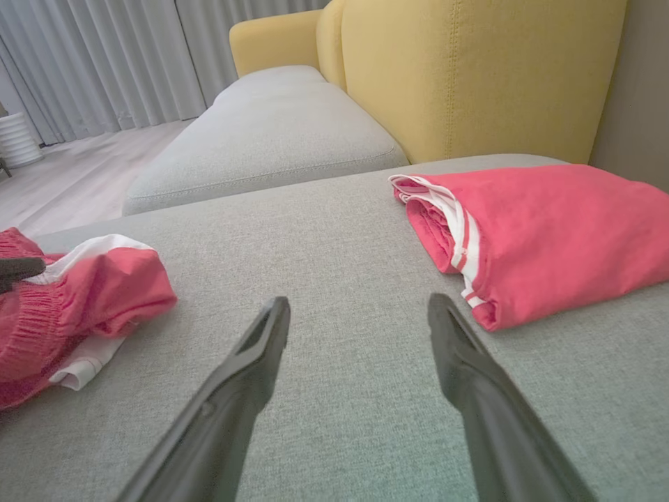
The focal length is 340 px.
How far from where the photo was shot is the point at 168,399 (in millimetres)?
184

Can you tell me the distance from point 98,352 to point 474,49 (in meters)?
0.592

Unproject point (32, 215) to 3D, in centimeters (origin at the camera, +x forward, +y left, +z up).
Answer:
(177.0, 150.8, 17.8)

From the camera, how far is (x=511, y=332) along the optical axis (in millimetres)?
192

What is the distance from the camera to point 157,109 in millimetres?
3565

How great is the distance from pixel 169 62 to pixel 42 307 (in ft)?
12.843

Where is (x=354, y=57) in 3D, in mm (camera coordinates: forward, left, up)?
(1234, -70, 668)

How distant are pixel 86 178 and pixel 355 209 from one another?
245.0 cm

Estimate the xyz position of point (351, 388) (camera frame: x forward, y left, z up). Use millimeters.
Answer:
(177, -9, -73)

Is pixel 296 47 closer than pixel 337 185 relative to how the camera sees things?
No

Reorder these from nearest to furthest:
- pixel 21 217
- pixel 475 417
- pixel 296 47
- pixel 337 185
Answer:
1. pixel 475 417
2. pixel 337 185
3. pixel 21 217
4. pixel 296 47

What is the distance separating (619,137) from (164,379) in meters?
0.750

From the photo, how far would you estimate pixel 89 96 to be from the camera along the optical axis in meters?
3.420

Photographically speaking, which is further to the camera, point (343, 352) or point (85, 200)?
point (85, 200)

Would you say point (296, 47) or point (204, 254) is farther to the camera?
point (296, 47)

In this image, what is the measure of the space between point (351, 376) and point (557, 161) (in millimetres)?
441

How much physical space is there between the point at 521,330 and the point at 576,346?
0.029m

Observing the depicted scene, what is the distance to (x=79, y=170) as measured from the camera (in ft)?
7.993

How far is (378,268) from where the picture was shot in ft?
0.835

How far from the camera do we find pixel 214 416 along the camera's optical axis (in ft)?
0.218

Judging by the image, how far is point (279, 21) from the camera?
2609mm

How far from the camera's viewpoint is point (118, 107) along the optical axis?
350.0 centimetres

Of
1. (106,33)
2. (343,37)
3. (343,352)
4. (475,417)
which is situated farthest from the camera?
(106,33)
